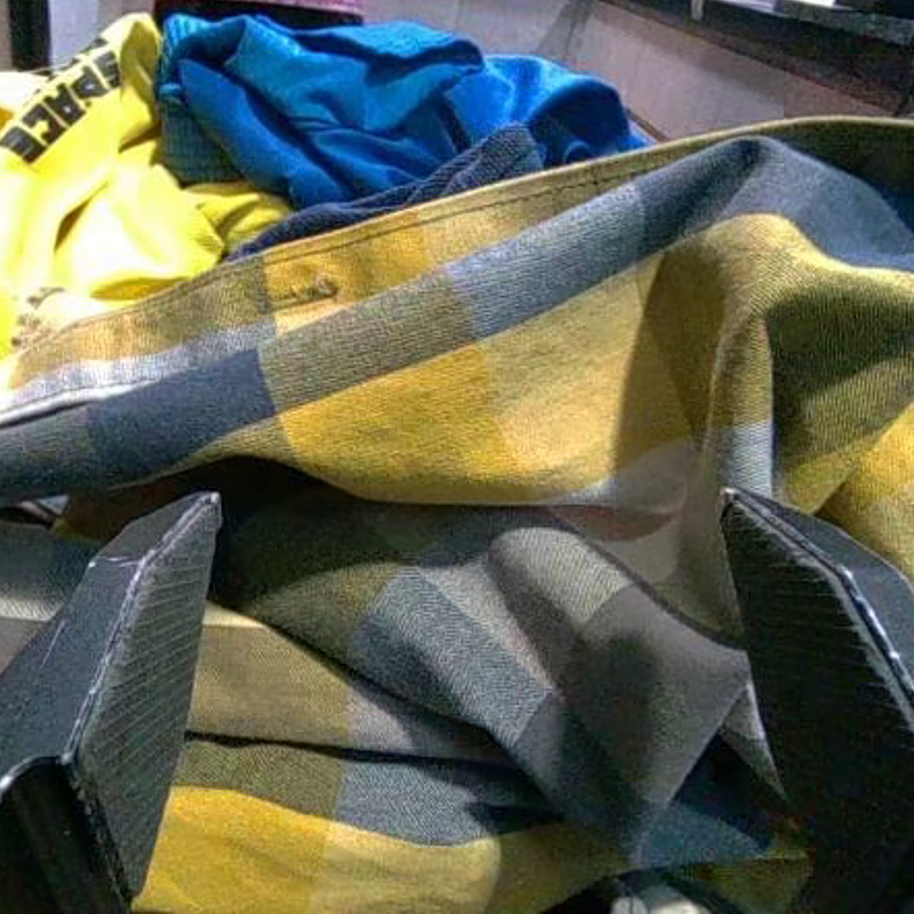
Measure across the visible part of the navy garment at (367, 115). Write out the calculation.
Actual size ≈ 21.6 cm
Opposite edges: (160, 108), (629, 126)
Size in pixels = √((629 − 160)² + (126 − 108)²) = 469 px
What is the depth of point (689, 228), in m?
0.14
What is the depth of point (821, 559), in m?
0.09
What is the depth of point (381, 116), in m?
0.34
